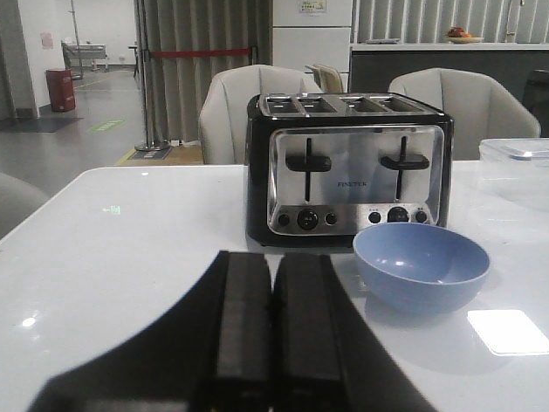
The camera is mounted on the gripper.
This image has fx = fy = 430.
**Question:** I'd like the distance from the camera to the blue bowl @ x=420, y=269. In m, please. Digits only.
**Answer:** 0.497

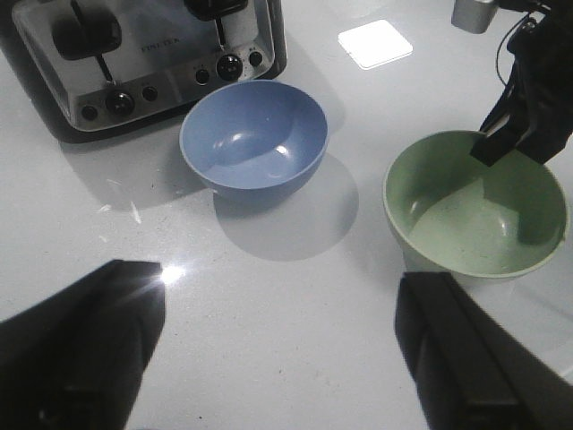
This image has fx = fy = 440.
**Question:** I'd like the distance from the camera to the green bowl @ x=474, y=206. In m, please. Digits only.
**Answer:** 0.385

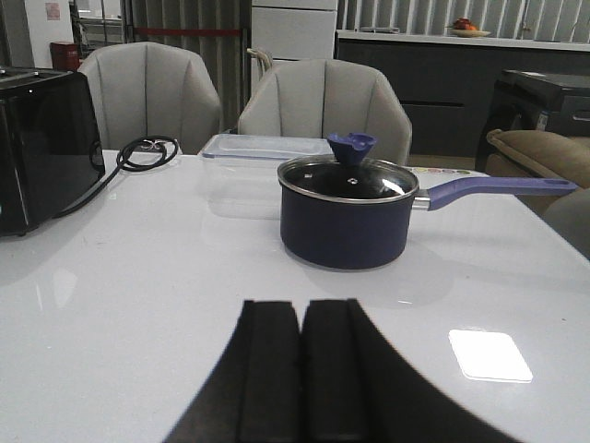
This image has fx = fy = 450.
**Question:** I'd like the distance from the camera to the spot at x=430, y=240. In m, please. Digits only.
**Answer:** 0.622

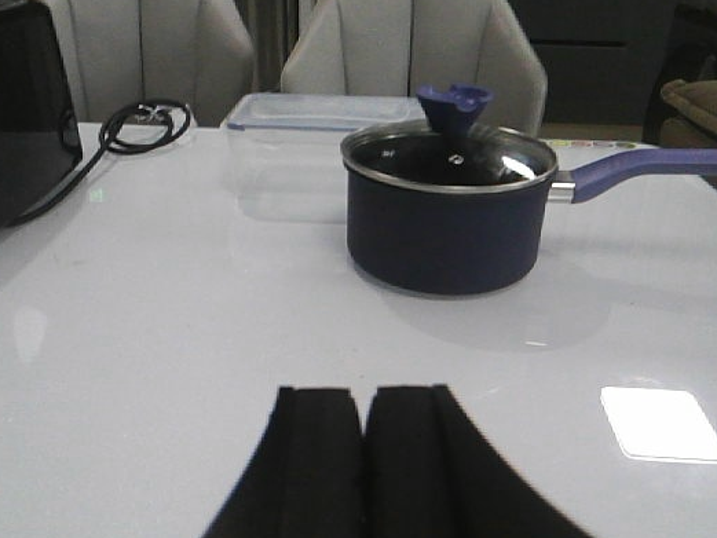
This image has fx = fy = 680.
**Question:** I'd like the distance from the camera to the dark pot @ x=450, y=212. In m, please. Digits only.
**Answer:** 0.485

